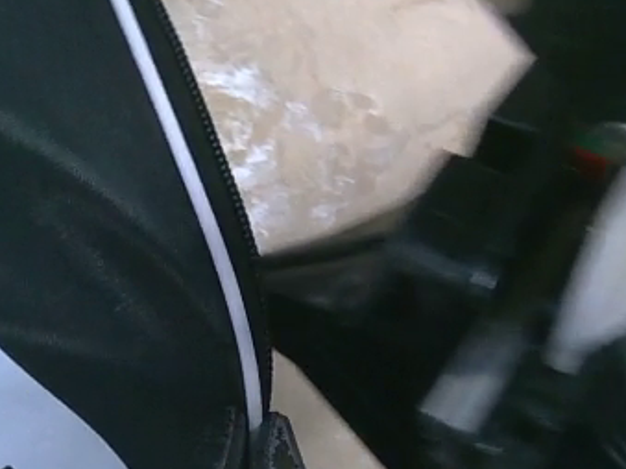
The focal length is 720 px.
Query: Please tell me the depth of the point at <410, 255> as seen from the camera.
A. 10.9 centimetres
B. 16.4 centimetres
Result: A
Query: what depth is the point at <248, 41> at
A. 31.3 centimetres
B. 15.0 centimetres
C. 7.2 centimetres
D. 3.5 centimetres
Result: A
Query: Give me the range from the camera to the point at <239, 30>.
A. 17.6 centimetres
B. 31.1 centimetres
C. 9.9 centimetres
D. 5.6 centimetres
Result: B
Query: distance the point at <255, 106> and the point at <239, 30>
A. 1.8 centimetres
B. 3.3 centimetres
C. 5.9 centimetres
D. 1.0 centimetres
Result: B
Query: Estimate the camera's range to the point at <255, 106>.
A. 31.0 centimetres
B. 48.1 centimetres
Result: A
